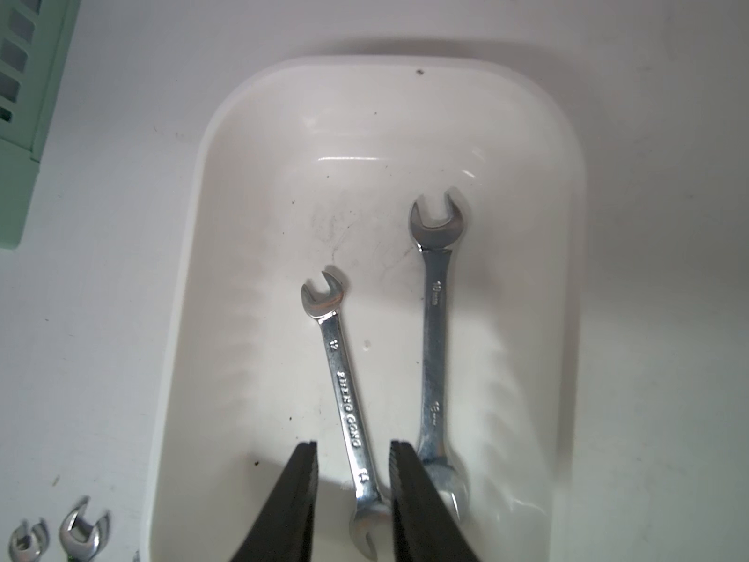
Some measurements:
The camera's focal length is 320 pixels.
In the gripper's camera frame: up or down to point at the storage box at 337,195?
=> Up
Robot self-check: advance 26 cm in gripper direction; still short of the storage box at 337,195? (yes/no)
=> No
you're the gripper. is the smaller wrench at 343,389 less than 20 cm from your fingertips? (yes/no)
=> Yes
What's the sideways correction so the jaws line up with the storage box at 337,195 in cm?
=> Left: 0.8 cm
